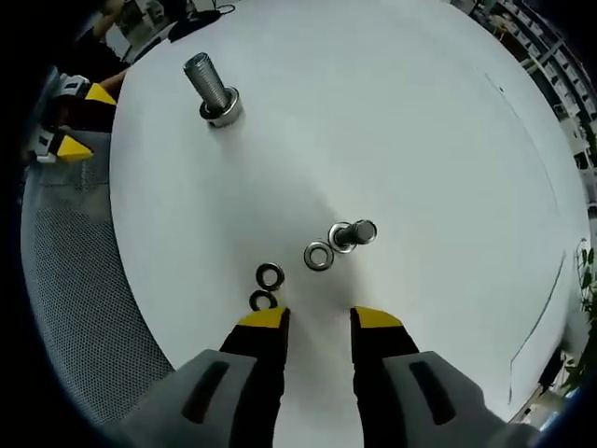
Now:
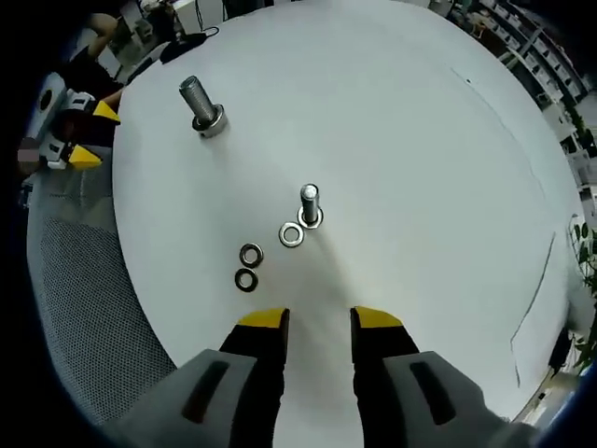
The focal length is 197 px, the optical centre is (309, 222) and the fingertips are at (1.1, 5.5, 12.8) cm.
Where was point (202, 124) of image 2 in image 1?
[212, 112]
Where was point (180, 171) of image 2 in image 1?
[184, 166]
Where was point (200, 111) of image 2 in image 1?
[210, 96]
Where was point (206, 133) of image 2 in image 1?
[217, 122]
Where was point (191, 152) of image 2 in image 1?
[199, 143]
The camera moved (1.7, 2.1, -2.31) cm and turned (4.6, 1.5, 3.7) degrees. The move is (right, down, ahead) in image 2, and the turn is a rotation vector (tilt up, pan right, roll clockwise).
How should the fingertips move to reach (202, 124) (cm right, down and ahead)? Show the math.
Same point in image 1: (212, 112)
Lens distortion: too large to triangulate
Depth by eye ≈ 15.5 cm
Right of the camera ≈ -10.4 cm
Down from the camera ≈ -9.6 cm
Offset = (right, down, depth) - fingertips = (-10.4, -9.6, 15.5) - (1.1, 5.5, 12.8) = (-11.5, -15.1, 2.7) cm
Between the fingers? no
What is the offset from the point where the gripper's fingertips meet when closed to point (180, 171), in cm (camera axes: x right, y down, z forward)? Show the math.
Same point in image 1: (184, 166)
Lens distortion: too large to triangulate
Depth by eye ≈ 16.3 cm
Right of the camera ≈ -13.0 cm
Down from the camera ≈ -5.2 cm
Offset = (right, down, depth) - fingertips = (-13.0, -5.2, 16.3) - (1.1, 5.5, 12.8) = (-14.1, -10.7, 3.5) cm
Between the fingers? no
